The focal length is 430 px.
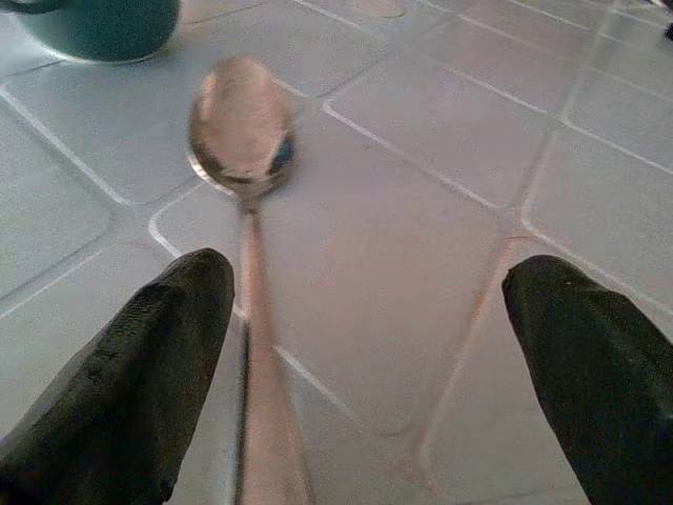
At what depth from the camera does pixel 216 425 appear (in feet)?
0.326

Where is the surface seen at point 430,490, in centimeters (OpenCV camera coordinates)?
(2.1, 5.4, 9.5)

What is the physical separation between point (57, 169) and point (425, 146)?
14.3 cm

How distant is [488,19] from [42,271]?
1.178 ft

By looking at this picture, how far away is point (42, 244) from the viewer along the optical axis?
12.1 centimetres

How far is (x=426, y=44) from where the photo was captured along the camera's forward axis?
281mm

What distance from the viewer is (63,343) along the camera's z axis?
10.3 centimetres

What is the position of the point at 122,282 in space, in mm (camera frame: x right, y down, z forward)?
(-59, 10, 117)

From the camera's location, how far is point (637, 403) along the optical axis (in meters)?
0.061

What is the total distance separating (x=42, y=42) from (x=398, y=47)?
191mm

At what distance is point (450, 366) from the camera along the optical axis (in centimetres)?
11.8

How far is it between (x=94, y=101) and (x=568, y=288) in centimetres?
18.5

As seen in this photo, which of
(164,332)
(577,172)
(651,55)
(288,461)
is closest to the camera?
(164,332)

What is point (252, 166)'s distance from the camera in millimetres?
155

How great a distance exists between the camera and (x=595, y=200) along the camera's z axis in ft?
0.597

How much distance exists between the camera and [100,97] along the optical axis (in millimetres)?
178

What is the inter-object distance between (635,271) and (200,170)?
0.161m

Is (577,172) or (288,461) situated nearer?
(288,461)

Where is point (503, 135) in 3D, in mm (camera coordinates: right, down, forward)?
(82, -55, 210)

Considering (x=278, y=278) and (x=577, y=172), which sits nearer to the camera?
(x=278, y=278)

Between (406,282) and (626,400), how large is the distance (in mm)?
75

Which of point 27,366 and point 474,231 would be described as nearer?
point 27,366

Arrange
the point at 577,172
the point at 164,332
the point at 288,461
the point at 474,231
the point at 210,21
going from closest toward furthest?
1. the point at 164,332
2. the point at 288,461
3. the point at 474,231
4. the point at 577,172
5. the point at 210,21
